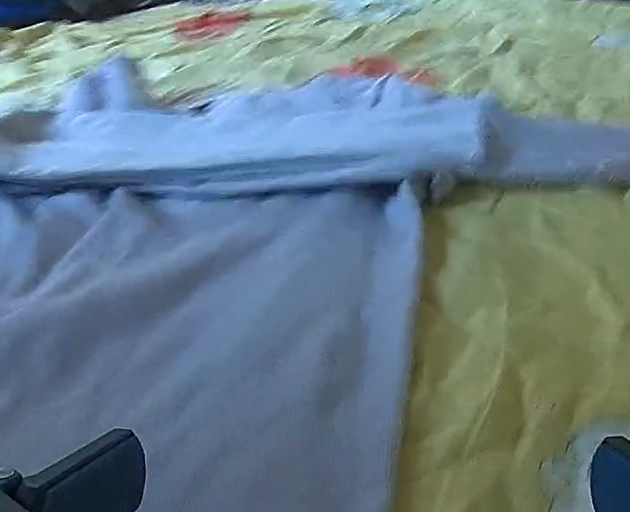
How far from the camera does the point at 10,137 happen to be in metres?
0.411

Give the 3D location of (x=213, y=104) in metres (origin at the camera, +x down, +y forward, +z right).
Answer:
(-0.110, 0.499, -0.075)

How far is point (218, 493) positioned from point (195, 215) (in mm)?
177

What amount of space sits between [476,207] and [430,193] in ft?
0.078

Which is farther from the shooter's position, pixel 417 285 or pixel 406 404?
pixel 417 285

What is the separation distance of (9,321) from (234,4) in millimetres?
711

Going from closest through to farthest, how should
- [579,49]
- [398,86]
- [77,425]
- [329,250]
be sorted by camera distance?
[77,425]
[329,250]
[398,86]
[579,49]

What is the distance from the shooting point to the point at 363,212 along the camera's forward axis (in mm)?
318

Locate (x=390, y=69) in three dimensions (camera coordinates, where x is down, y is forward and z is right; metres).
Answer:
(-0.143, 0.523, 0.056)

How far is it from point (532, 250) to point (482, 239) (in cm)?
2.2

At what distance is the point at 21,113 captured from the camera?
0.441 meters

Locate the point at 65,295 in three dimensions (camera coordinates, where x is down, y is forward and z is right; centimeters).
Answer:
(1.5, 27.2, -10.1)

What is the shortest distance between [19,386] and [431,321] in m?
0.150

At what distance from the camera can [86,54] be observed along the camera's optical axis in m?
0.666

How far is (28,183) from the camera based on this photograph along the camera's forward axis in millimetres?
367

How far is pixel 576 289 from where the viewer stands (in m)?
0.256

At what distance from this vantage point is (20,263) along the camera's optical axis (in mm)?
314

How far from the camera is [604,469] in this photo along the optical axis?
117mm

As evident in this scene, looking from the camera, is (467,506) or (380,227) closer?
(467,506)

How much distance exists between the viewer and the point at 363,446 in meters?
0.196

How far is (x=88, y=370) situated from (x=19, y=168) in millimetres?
186

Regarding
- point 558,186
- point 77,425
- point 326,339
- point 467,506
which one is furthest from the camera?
point 558,186

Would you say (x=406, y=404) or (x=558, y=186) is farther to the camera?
(x=558, y=186)
